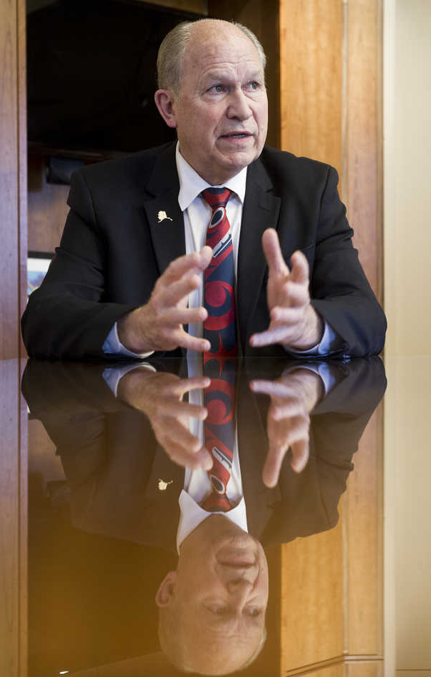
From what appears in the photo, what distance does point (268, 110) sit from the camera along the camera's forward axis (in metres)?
3.47

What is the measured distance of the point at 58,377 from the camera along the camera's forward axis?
76cm

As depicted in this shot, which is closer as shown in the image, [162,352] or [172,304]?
[172,304]

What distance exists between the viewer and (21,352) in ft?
9.96

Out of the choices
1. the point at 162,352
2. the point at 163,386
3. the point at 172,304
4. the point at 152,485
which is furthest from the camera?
the point at 162,352

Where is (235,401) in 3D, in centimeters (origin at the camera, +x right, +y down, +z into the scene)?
(1, 4, 46)

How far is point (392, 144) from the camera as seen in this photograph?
3.49m

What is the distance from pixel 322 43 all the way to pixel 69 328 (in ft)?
8.95

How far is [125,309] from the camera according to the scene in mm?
1118

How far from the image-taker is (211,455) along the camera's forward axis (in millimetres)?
267

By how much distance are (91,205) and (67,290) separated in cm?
20

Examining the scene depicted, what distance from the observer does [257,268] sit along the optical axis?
1433 mm

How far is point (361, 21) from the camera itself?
11.2 ft

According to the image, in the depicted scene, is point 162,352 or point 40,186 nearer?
point 162,352

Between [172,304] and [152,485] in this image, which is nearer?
[152,485]

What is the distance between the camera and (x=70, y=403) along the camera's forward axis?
48 cm

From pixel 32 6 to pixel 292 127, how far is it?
1.97 m

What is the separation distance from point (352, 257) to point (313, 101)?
2.08 m

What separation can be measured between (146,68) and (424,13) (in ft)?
5.65

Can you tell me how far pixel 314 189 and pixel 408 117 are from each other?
2367mm

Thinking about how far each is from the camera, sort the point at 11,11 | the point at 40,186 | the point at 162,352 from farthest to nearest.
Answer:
1. the point at 40,186
2. the point at 11,11
3. the point at 162,352

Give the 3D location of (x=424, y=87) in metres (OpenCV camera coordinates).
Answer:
(1.11, -1.33, 3.62)

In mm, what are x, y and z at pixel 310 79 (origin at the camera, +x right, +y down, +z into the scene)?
(465, -1264, 3333)
